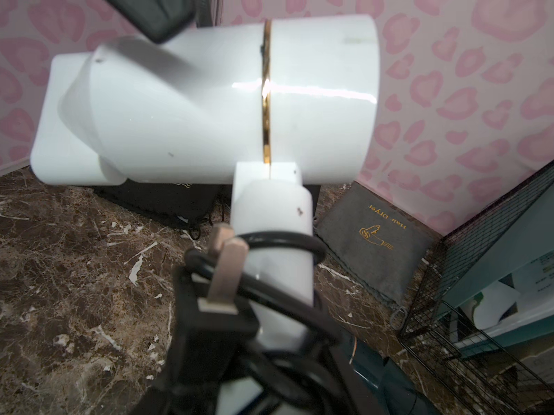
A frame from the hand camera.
the surface at (167, 124) distance from lens: 8.7 centimetres
depth to the surface at (167, 162): 9.7 centimetres
the surface at (92, 69) depth value: 8.3 centimetres
spatial distance the surface at (167, 162) to the surface at (92, 69): 4.2 centimetres
distance from camera to the surface at (36, 84): 38.8 centimetres
distance the surface at (218, 96) to the surface at (377, 55): 5.8 centimetres
the surface at (491, 52) distance from viewpoint: 46.4 centimetres
